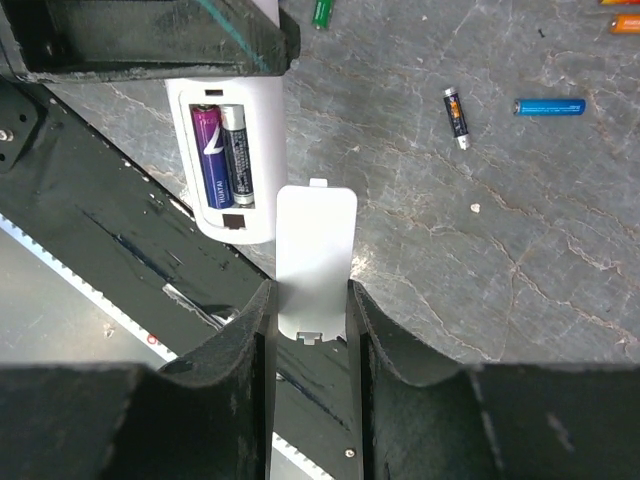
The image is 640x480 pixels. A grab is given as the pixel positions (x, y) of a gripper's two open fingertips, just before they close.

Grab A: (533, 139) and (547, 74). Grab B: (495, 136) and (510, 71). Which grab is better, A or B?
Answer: A

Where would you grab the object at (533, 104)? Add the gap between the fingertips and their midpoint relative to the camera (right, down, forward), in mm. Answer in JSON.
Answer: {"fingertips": [[541, 131], [549, 83]], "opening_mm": 31, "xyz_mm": [155, -90, 263]}

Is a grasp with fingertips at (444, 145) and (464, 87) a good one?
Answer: No

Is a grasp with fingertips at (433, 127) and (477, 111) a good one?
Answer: Yes

